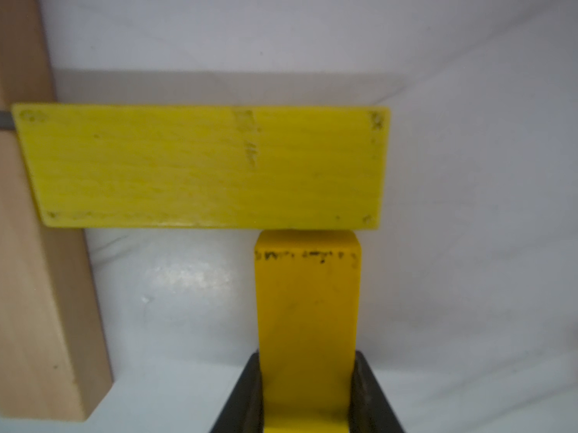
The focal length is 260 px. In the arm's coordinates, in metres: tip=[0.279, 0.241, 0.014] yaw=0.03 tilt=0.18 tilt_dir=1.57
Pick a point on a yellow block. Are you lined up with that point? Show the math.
Yellow block: pixel (307, 296)
Where the gripper would land: (305, 370)
Gap right in the picture ≈ 0.000 m
Gap up in the picture ≈ 0.037 m
Picture right, in the arm's axes = (cos(yaw), sin(yaw)) = (cos(0.03), sin(0.03)) = (1.000, 0.030)
Picture up, in the arm's axes = (-sin(yaw), cos(yaw)) = (-0.030, 1.000)
Move = gap right × picture right + gap up × picture up = 0.000 × (1.000, 0.030) + 0.037 × (-0.030, 1.000) = (-0.001, 0.037) m
New position = tip + move = (0.279, 0.241) + (-0.001, 0.037) = (0.278, 0.278) m
Length of the move = √((-0.001)² + 0.037²) = 0.037 m
Lined up (within 0.02 m)? 0.037 ≥ 0.02, so no
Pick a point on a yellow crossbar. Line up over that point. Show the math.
Yellow crossbar: pixel (203, 164)
Where the gripper would land: (305, 370)
Gap right in the picture ≈ -0.025 m
Gap up in the picture ≈ 0.070 m
Picture right, in the arm's axes = (cos(yaw), sin(yaw)) = (cos(0.03), sin(0.03)) = (1.000, 0.030)
Picture up, in the arm's axes = (-sin(yaw), cos(yaw)) = (-0.030, 1.000)
Move = gap right × picture right + gap up × picture up = -0.025 × (1.000, 0.030) + 0.070 × (-0.030, 1.000) = (-0.027, 0.069) m
New position = tip + move = (0.279, 0.241) + (-0.027, 0.069) = (0.252, 0.310) m
Length of the move = √((-0.027)² + 0.069²) = 0.074 m
Lined up before moving (within 0.02 m)? 0.074 ≥ 0.02, so no
